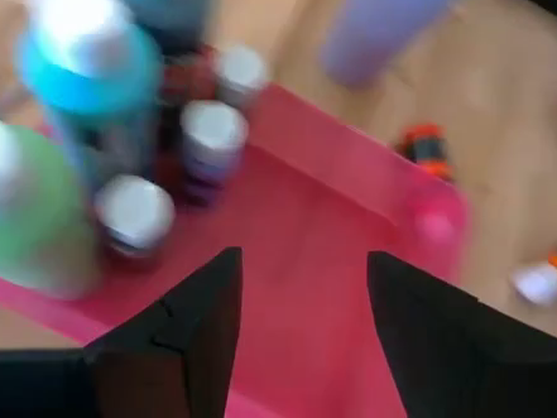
To make the teal bottle located at <90, 57> as far from the camera as the small paint bottle located at <552, 278>, which way would the teal bottle located at <90, 57> need to move, away from the camera or toward the camera?
Away from the camera.
If the teal bottle located at <90, 57> were moved to the other side of the small paint bottle located at <552, 278>, which way would it travel in the picture, left or right?
Right.
A robot computes the horizontal offset from the teal bottle located at <90, 57> to the small paint bottle located at <552, 278> in image pixels, with x increasing rightward. Is that offset positive or negative?
Positive.
Cropping in from just one edge, from which edge, bottom or top, would the teal bottle located at <90, 57> survive longer than the small paint bottle located at <552, 278>?
Bottom.
